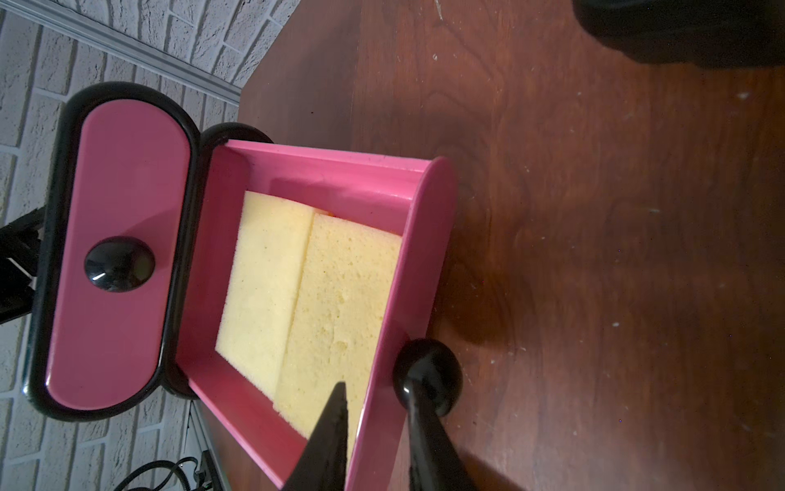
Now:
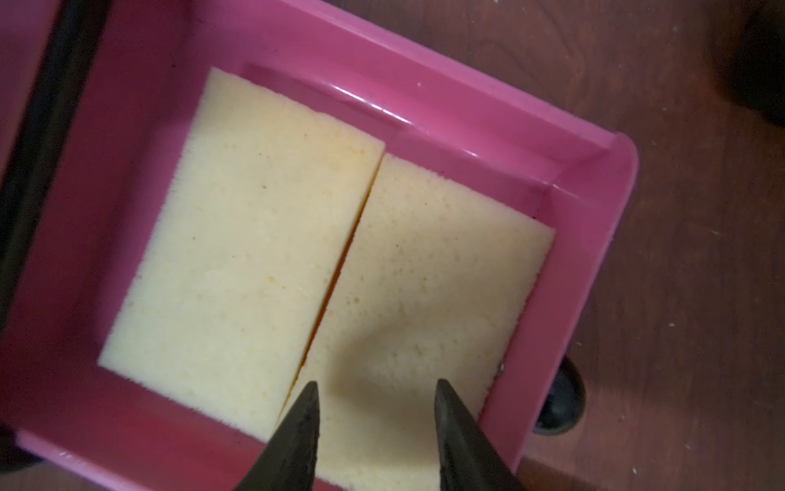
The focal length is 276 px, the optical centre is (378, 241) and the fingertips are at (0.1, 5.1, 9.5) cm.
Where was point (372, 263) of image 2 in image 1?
[313, 285]
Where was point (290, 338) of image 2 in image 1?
[279, 336]
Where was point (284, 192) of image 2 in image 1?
[273, 249]
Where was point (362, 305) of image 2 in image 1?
[309, 313]
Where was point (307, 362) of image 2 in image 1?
[287, 351]
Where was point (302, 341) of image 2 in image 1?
[284, 337]
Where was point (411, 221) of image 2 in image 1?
[331, 254]
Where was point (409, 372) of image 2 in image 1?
[337, 359]
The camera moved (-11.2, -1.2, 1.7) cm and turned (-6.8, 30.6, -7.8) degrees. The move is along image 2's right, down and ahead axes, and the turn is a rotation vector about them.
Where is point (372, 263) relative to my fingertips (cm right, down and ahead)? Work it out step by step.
Match in image 1: (313, 285)
Lens distortion: small
Without the rotation = (313, 285) rotated by (6.8, -30.6, 7.8) degrees = (110, 236)
Parallax in x = 110 - 372 = -262 px
Pixels from centre = 110 - 378 = -268 px
Depth = (focal length · move right - pixels from centre · move ahead) / parallax = (276 · (-11.2) - (-268) · 1.7) / (-262) = (-3091.2 - (-455.6)) / (-262) = -2635.6 / (-262) = 10.1 cm
Right of the camera = (x - centre x) · depth / focal length = (372 - 378) · 10.1 / 276 = -0.2 cm
Down from the camera = (y - centre y) · depth / focal length = (263 - 241) · 10.1 / 276 = 0.8 cm
Offset = (right, down, depth) - fingertips = (-0.2, 0.8, 10.1) - (0.1, 5.1, 9.5) = (-0.3, -4.3, 0.6) cm
Between the fingers? no
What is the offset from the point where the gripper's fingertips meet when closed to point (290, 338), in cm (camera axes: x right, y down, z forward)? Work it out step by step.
Match in image 1: (279, 336)
Lens distortion: small
Without the rotation = (279, 336) rotated by (6.8, -30.6, 7.8) degrees = (38, 303)
Parallax in x = 38 - 290 = -252 px
Pixels from centre = 38 - 378 = -340 px
Depth = (focal length · move right - pixels from centre · move ahead) / parallax = (276 · (-11.2) - (-340) · 1.7) / (-252) = (-3091.2 - (-578)) / (-252) = -2513.2 / (-252) = 10.0 cm
Right of the camera ≈ -3.2 cm
Down from the camera ≈ 3.3 cm
Offset = (right, down, depth) - fingertips = (-3.2, 3.3, 10.0) - (0.1, 5.1, 9.5) = (-3.3, -1.8, 0.5) cm
Between the fingers? maybe
